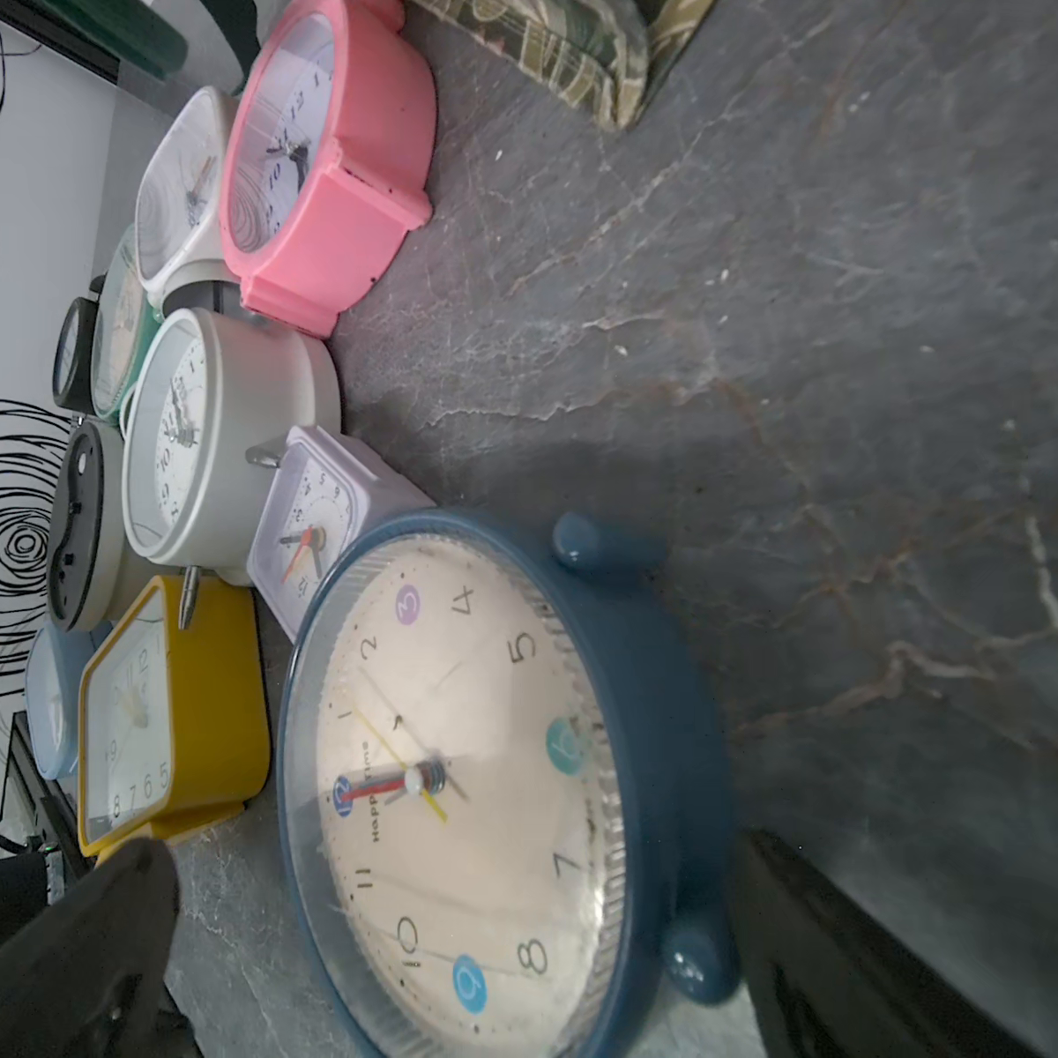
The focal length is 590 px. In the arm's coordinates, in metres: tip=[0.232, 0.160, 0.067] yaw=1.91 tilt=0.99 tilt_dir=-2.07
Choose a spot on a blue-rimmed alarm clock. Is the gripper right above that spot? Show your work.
Blue-rimmed alarm clock: at (481, 788)
Where the gripper would land: (567, 827)
Gap right in the image ≈ -0.023 m
Gap up in the image ≈ 0.004 m
Image right, in the arm's axes = (cos(yaw), sin(yaw)) = (cos(1.91), sin(1.91)) = (-0.333, 0.943)
Image up, in the arm's axes = (-sin(yaw), cos(yaw)) = (-0.943, -0.333)
Move = gap right · image right + gap up · image up = -0.023 · (-0.333, 0.943) + 0.004 · (-0.943, -0.333) = (0.004, -0.023) m
New position = tip + move = (0.232, 0.160) + (0.004, -0.023) = (0.236, 0.137) m
Length of the move = √(0.004² + (-0.023)²) = 0.023 m
Lined up (within 0.02 m)? 0.023 ≥ 0.02, so no
